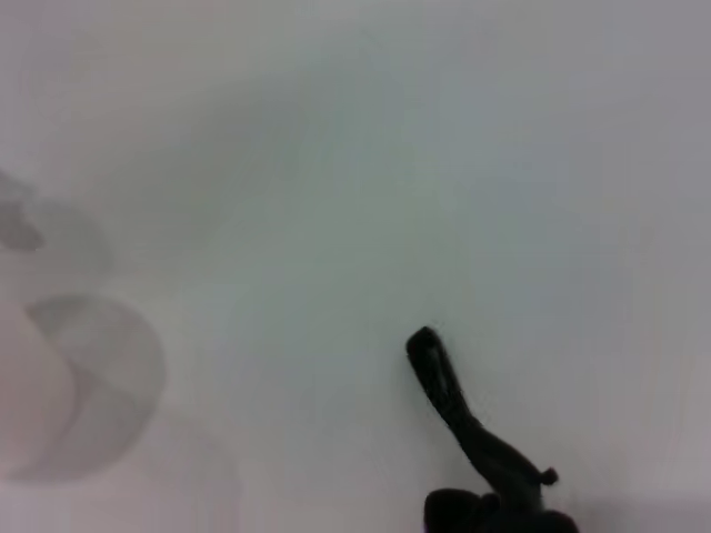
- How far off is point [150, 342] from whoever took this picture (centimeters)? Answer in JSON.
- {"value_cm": 27.6}
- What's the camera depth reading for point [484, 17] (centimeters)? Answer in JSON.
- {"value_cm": 33.3}
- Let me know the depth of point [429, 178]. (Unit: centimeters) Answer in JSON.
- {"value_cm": 30.1}
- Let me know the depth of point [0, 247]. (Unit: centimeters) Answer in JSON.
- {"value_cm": 29.1}
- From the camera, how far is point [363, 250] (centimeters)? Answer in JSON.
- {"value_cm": 29.0}
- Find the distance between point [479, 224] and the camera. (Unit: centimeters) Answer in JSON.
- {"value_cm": 29.3}
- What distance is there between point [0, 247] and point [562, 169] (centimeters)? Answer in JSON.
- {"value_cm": 24.7}
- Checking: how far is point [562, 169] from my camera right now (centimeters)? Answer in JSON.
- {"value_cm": 30.1}
